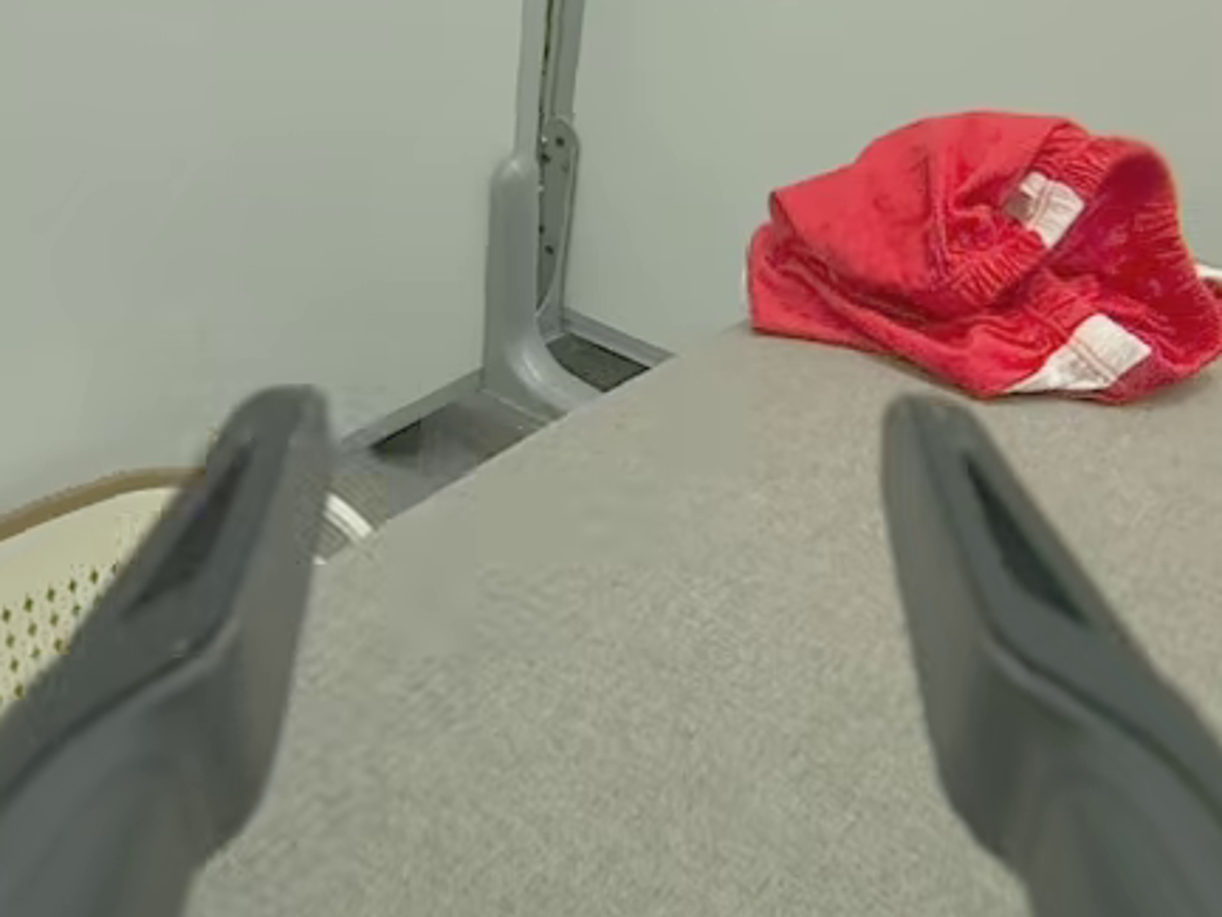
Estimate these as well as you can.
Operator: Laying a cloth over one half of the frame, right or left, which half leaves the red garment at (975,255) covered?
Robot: Right
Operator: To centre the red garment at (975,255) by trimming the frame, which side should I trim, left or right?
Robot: Left
